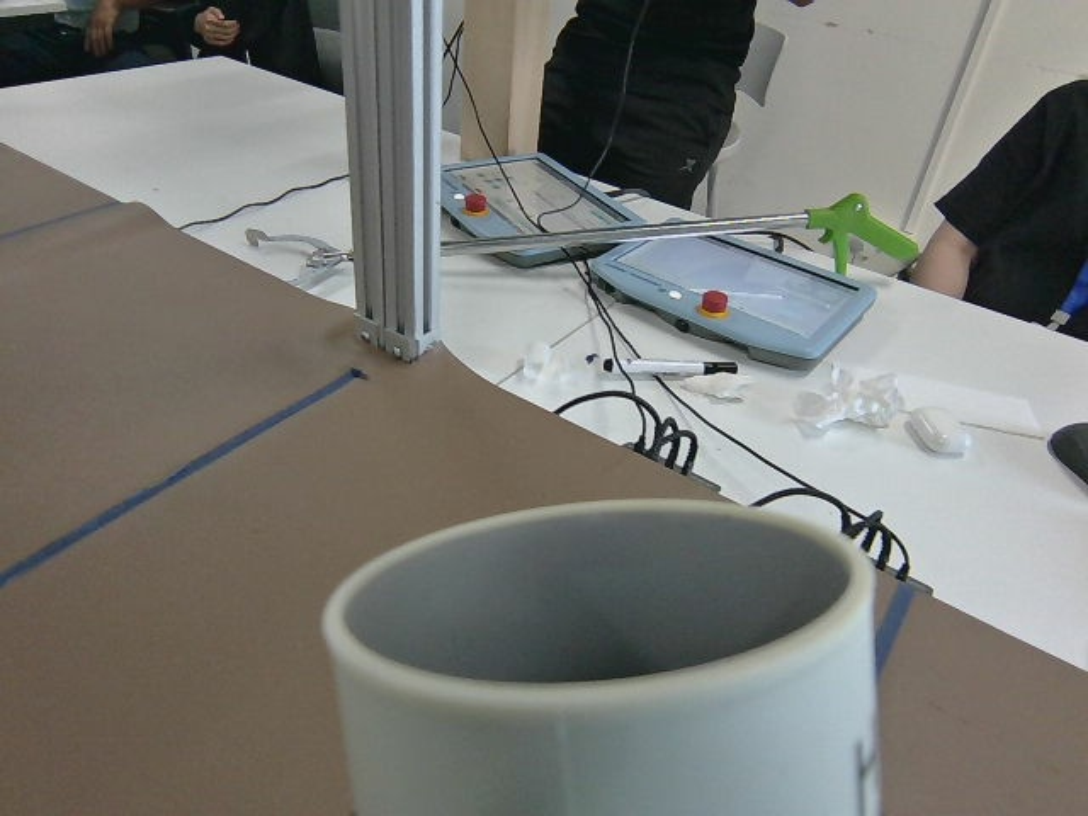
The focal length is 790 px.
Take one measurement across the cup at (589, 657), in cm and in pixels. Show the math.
True size ≈ 7.9 cm
Edges: (332, 657), (872, 657)
Size in the image = 872 − 332 = 540 px
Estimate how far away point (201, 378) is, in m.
0.578
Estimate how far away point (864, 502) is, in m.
0.695
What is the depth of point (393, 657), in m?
0.137
